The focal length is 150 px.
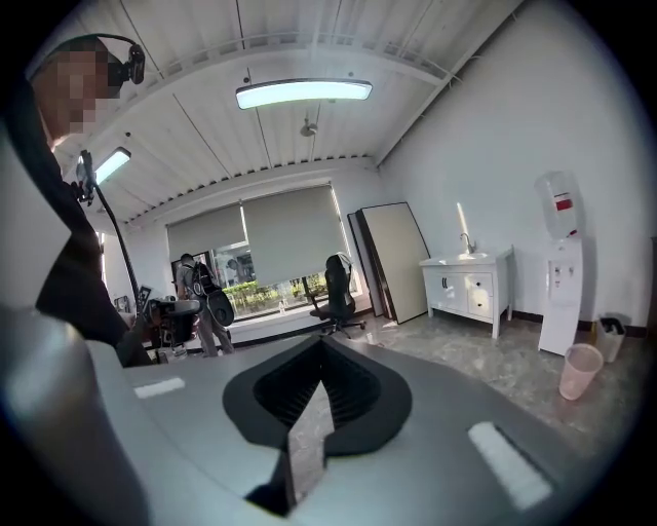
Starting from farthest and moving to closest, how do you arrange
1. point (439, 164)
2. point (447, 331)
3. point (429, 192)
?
1. point (429, 192)
2. point (439, 164)
3. point (447, 331)

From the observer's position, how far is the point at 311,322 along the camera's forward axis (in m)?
2.50

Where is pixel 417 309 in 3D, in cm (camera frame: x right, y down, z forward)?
(139.9, 76.9, 206.5)

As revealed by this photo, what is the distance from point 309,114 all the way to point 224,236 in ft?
8.17

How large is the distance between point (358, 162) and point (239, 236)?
9.012 ft

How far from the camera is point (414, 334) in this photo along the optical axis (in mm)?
1651

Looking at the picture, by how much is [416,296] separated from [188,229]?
4321 millimetres

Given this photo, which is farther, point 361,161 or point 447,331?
point 361,161

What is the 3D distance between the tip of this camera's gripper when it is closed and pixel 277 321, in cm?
265.7

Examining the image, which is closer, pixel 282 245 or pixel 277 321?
pixel 277 321

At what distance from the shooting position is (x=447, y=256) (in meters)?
1.80

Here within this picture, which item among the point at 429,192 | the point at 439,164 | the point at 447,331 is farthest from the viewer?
the point at 429,192

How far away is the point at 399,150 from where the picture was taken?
2242mm

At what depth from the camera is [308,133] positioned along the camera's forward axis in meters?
1.48

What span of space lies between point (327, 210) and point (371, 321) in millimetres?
2160

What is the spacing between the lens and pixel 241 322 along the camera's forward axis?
8.337 feet

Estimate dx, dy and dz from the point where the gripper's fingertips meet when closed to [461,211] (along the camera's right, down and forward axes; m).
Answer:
(1.774, -0.663, 1.461)

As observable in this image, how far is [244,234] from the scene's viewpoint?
8.892 ft

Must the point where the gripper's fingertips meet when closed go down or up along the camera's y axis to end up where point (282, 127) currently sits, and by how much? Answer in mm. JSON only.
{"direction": "up", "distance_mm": 1812}

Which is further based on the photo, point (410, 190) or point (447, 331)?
point (410, 190)

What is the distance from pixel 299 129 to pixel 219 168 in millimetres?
1437

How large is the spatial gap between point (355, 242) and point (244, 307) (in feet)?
7.86

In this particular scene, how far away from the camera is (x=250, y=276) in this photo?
2.75 m

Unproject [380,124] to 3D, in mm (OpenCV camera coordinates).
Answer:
(890, -2115, 1926)

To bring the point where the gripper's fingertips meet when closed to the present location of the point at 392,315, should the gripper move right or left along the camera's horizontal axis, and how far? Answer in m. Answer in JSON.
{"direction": "right", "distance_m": 1.034}

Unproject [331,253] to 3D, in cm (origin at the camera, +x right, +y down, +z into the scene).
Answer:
(13.0, -9.9, 288.4)

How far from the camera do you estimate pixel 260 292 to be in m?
2.76
